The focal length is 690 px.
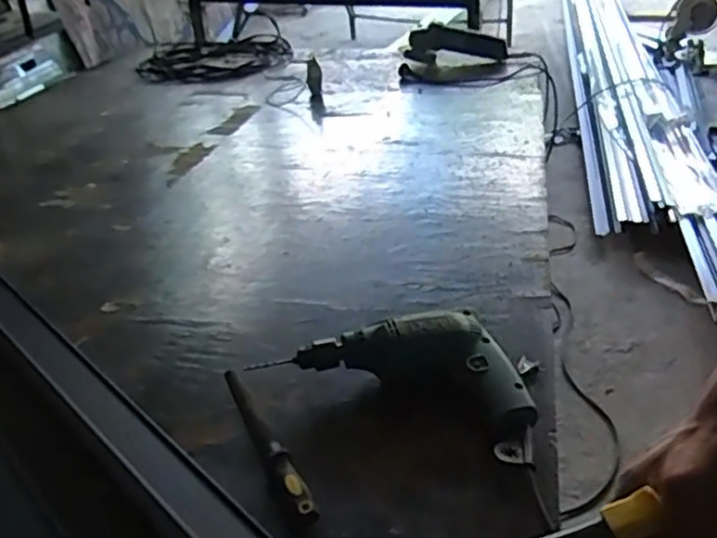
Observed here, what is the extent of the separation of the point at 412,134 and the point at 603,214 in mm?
1443

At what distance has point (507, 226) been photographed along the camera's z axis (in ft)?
3.224

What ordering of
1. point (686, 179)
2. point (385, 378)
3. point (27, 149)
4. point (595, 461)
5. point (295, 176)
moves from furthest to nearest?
point (686, 179), point (595, 461), point (27, 149), point (295, 176), point (385, 378)

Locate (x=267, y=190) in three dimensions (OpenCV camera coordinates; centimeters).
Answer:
(-14.7, -13.0, 115.8)

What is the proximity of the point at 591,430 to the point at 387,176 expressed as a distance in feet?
3.095

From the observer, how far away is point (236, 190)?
1.176 meters

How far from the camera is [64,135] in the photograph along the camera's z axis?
1.469 meters

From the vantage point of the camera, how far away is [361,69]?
1.834 meters

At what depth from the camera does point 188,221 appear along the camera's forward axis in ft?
3.584

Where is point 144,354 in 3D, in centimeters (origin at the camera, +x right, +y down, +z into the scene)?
(-23.1, 9.2, 79.4)

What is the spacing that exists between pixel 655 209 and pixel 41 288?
2136 mm

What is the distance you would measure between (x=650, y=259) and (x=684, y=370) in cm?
58.8

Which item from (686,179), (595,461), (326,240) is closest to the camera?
(326,240)

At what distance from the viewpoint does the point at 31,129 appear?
1512 mm

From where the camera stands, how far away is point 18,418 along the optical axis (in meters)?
0.731

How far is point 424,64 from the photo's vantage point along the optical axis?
1795mm

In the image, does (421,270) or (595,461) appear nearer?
(421,270)

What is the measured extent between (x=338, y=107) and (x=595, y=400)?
1.003 m

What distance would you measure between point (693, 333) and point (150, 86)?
5.356ft

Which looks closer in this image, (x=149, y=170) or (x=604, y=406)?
(x=149, y=170)

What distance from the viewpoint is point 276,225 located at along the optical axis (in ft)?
3.394

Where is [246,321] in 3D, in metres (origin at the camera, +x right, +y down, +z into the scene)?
(-0.128, 0.060, 0.832)

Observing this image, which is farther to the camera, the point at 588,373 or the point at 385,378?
the point at 588,373
